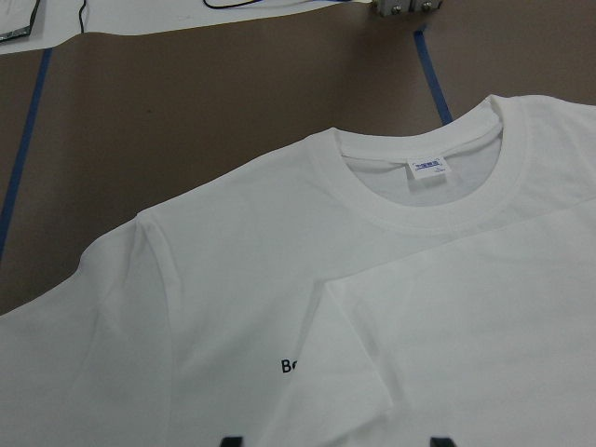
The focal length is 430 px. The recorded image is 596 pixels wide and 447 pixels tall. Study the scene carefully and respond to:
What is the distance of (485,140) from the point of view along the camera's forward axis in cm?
37.9

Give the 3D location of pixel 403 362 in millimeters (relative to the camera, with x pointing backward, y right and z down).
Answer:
(-291, 71, 95)

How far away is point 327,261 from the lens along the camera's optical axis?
333 mm

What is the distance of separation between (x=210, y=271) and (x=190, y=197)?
73 millimetres

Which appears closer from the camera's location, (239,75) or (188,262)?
(188,262)

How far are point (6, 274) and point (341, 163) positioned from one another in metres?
0.29

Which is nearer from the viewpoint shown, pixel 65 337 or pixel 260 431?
pixel 260 431

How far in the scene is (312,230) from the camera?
347mm

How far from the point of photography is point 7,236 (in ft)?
1.19

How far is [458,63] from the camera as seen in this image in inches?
16.79

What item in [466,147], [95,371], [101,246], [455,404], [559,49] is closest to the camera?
[455,404]

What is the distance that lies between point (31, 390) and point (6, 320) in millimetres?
62

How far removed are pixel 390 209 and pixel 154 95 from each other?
26.3 centimetres

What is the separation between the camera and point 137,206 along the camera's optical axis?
0.37 metres

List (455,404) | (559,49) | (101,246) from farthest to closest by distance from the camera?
(559,49) > (101,246) > (455,404)

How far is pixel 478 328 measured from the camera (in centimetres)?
29.9

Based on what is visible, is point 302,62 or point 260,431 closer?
point 260,431

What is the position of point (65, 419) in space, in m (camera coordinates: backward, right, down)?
(-0.289, -0.157, 0.133)

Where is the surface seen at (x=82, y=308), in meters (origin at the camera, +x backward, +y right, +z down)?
(-0.326, -0.164, 0.066)

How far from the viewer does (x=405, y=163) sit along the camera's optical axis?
1.221 feet

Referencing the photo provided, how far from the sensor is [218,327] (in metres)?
0.31

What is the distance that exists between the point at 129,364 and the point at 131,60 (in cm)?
32.1

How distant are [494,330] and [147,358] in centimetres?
24.4
